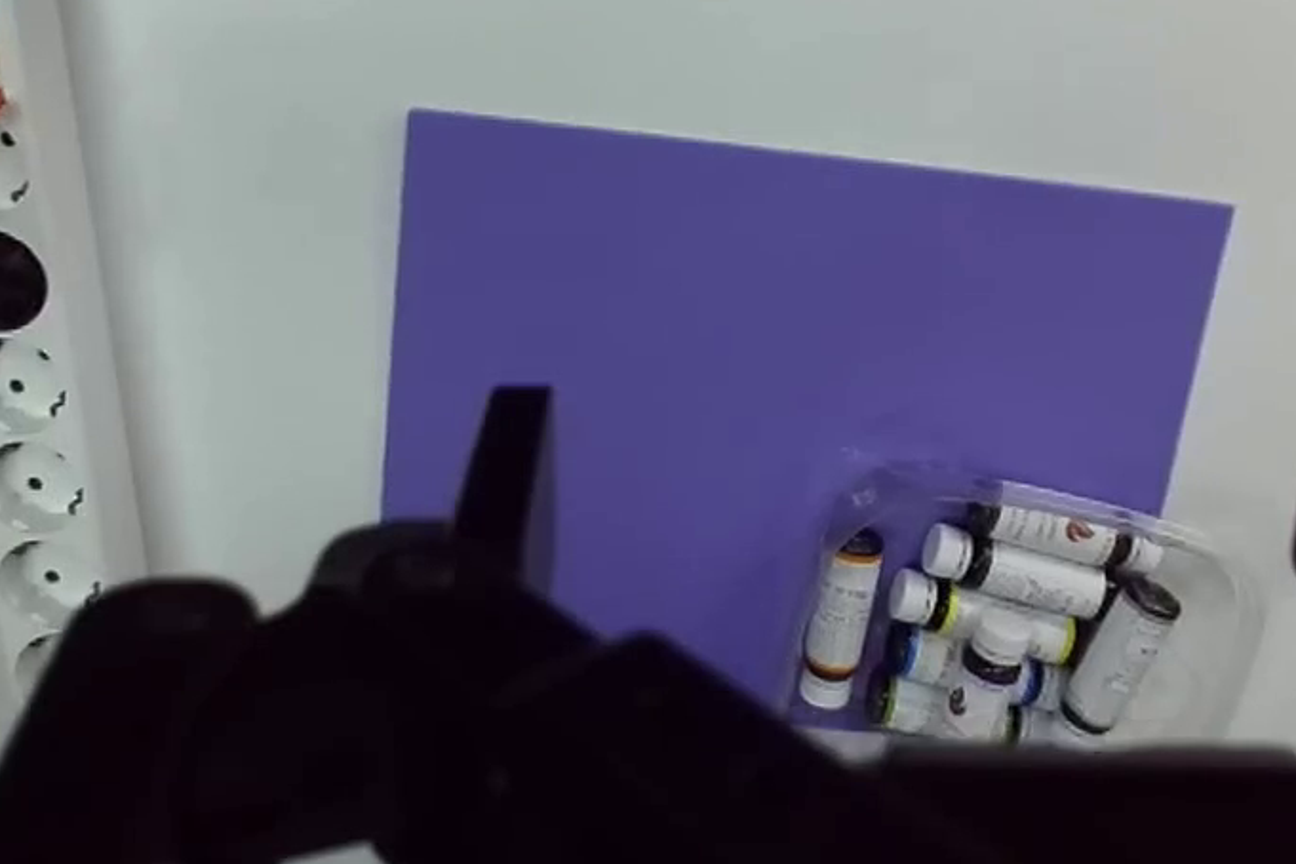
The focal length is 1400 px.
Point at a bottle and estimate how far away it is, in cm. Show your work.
Location: (1011, 571)
Edge pixels: (924, 547), (1103, 601)
Apparent size = sqrt((1103 - 924)^2 + (601 - 547)^2) = 187 px
Actual size: about 7.6 cm
Distance from the camera = focal length * actual size / apparent size = 1400 * 7.6 / 187 = 56.9 cm
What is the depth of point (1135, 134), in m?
0.548
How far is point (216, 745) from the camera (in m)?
0.096
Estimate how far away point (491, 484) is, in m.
0.133
